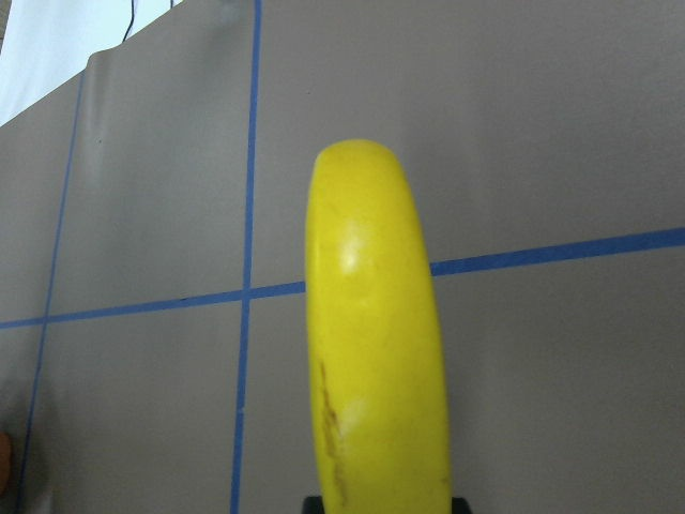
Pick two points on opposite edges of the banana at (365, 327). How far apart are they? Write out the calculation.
True span ~ 3.9 cm
Edges: (308, 331), (437, 324)
Apparent span = sqrt((437 - 308)**2 + (331 - 324)**2) = 129 px
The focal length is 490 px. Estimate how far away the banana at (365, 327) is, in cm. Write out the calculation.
Depth = focal length * true span / apparent span = 490 * 3.9 / 129 = 14.8 cm
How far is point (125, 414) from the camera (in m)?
0.54
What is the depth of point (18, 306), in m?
0.75
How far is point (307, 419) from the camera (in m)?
0.39
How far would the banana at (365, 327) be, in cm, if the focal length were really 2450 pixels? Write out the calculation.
Depth = focal length * true span / apparent span = 2450 * 3.9 / 129 = 74.1 cm
